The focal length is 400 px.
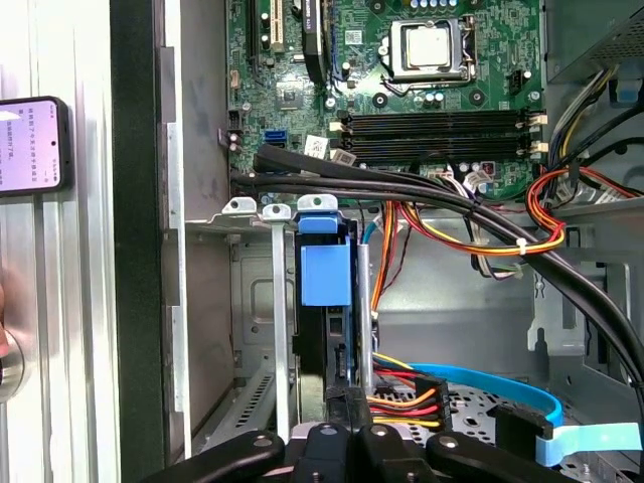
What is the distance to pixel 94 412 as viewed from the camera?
340 millimetres

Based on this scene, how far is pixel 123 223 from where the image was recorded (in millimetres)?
158

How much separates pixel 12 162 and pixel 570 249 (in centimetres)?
44.1

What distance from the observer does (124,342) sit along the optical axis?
15.8 cm

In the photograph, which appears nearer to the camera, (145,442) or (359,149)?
(145,442)

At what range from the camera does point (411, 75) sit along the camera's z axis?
304 mm

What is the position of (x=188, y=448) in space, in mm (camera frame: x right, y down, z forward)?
(-56, 84, 165)

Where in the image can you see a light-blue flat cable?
[503, 387]

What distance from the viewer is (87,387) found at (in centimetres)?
34.0

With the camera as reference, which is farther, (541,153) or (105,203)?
(105,203)

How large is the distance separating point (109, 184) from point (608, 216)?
0.368 metres

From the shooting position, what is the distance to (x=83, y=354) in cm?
34.0

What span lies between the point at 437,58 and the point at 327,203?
201mm

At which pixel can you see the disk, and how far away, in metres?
(324, 271), 0.171 metres

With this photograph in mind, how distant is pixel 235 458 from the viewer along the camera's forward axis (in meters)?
0.098

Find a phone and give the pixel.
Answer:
(31, 146)

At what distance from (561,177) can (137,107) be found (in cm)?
27.3

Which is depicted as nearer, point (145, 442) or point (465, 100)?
point (145, 442)

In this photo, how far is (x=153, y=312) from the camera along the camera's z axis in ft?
0.518

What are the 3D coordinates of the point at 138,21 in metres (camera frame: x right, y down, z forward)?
(-0.074, -0.090, 0.158)
